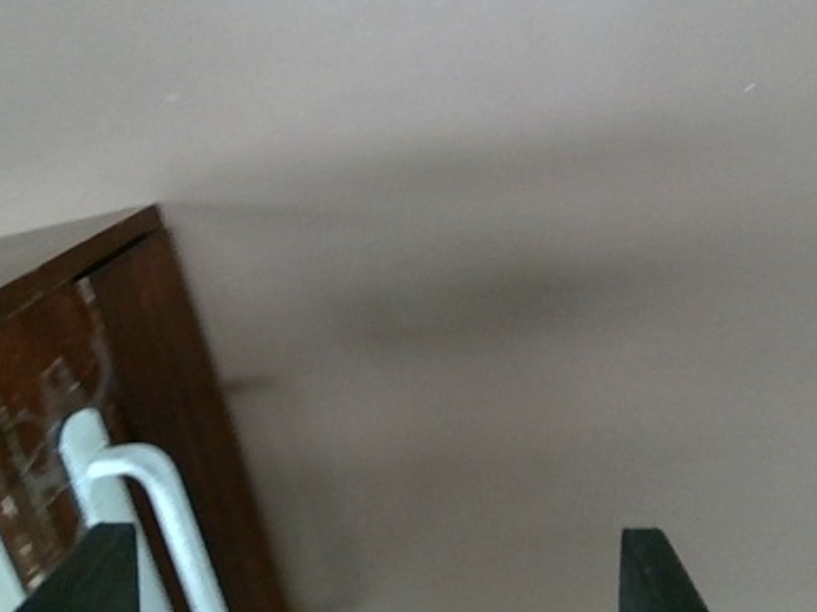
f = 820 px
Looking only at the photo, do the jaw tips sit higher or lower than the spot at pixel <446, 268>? lower
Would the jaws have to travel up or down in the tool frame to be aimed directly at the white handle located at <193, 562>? down
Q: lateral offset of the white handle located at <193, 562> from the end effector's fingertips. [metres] 0.096 metres to the left
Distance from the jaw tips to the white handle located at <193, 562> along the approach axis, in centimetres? 19.0 centimetres
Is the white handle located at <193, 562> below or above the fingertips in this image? below
